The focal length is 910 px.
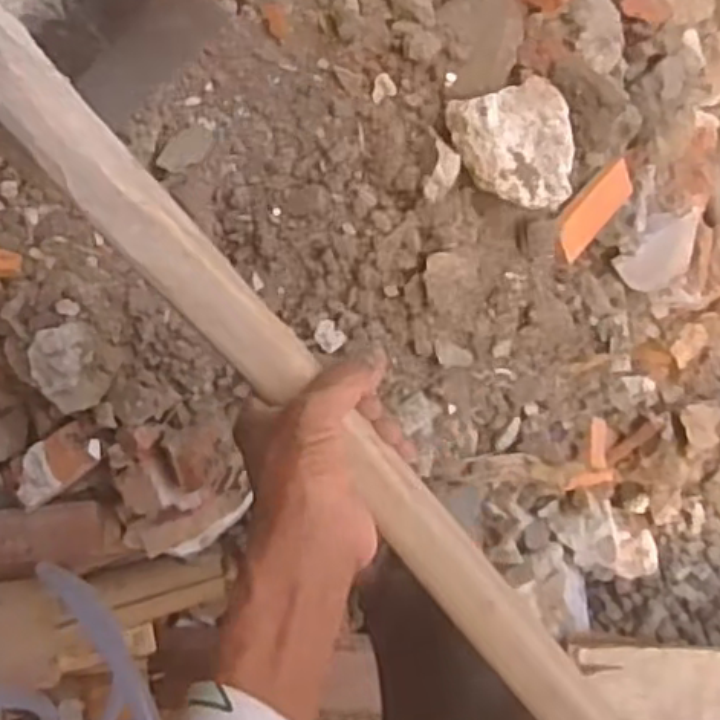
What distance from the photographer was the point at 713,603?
4.578 feet

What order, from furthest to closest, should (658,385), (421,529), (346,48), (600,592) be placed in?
(600,592)
(658,385)
(346,48)
(421,529)

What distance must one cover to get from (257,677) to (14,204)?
53.0cm

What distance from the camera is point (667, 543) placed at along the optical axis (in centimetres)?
135.5

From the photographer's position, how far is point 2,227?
77.2 cm

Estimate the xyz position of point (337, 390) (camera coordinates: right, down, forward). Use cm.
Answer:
(-1.3, 1.5, 47.4)

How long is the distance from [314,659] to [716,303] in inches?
36.26

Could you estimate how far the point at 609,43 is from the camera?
955mm

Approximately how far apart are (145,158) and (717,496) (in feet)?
3.174

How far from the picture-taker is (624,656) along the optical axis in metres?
1.191

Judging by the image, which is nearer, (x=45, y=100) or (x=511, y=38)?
(x=45, y=100)

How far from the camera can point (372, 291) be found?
0.822 meters

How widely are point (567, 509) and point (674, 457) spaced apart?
14.7 centimetres

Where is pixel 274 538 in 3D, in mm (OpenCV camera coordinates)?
(-41, 82, 432)

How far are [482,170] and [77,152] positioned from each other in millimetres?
431

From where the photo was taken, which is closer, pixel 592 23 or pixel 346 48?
pixel 346 48

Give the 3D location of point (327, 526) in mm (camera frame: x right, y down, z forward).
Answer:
(-17, 78, 444)

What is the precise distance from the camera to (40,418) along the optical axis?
879 mm

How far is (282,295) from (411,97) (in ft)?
0.724

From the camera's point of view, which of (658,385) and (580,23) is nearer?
(580,23)

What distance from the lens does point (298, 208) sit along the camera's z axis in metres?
0.816

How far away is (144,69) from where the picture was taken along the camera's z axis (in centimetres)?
66.4

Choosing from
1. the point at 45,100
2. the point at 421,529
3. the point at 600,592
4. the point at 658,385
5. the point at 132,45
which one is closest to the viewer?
the point at 45,100
